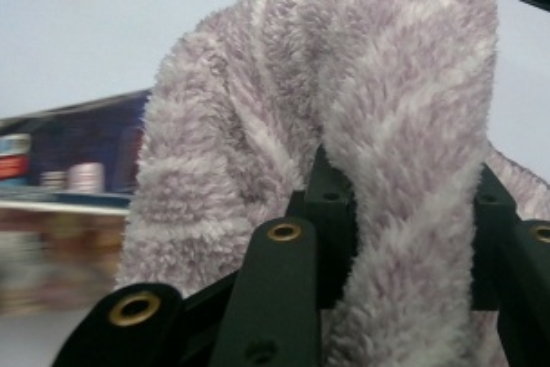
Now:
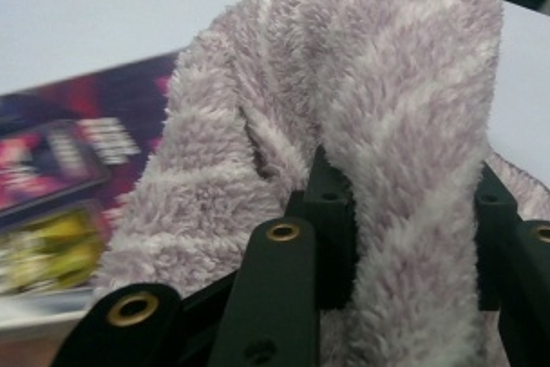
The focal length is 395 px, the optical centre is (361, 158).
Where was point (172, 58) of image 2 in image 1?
hidden
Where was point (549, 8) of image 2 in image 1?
out of view
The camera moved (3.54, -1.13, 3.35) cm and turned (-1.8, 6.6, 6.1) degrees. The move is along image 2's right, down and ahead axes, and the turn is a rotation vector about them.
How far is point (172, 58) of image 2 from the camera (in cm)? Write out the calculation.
Same point in image 1: hidden, so can't triangulate
Estimated depth ≈ 21.5 cm
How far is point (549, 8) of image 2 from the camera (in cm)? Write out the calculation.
Same point in image 1: out of view, so can't triangulate
Estimated depth ≈ 152.8 cm
